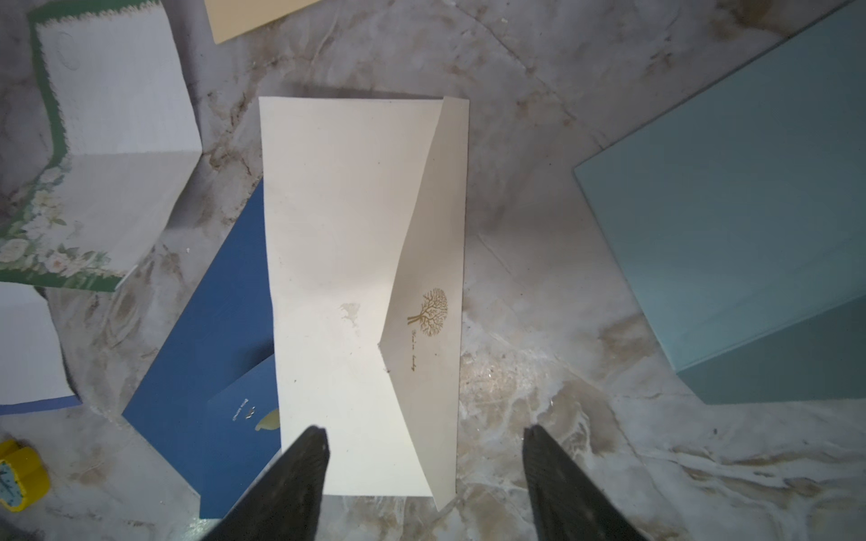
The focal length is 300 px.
How wide must the gripper open to fit around the cream paper envelope located at [365, 162]?
0.108 m or so.
What's the depth of the cream paper envelope located at [365, 162] in this frame?
About 0.164 m.
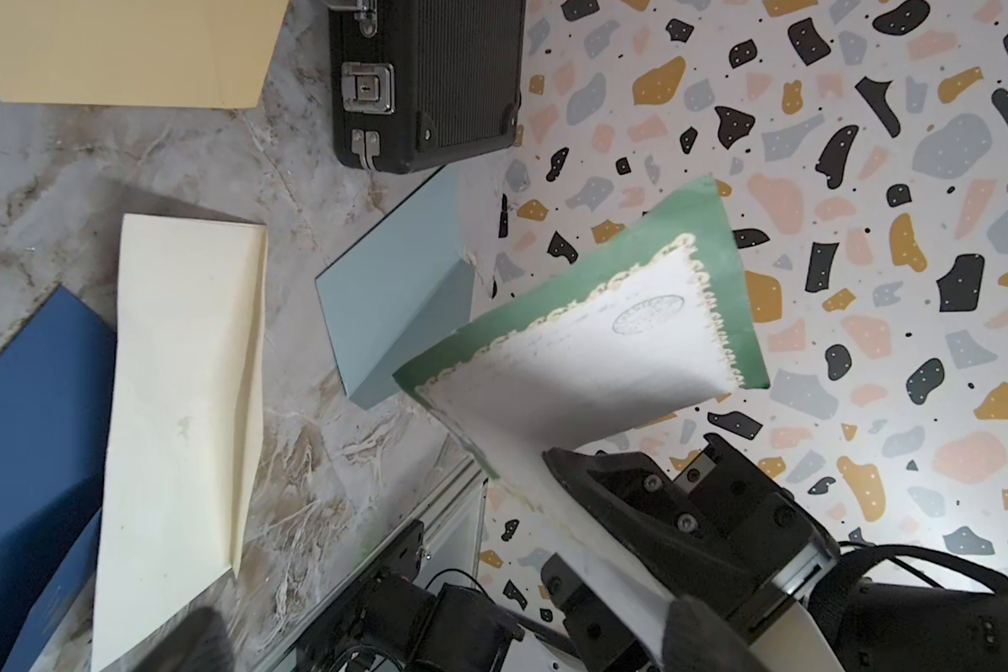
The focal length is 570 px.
What's the depth of the envelope located at [186, 399] in this frame?
About 0.312 m.
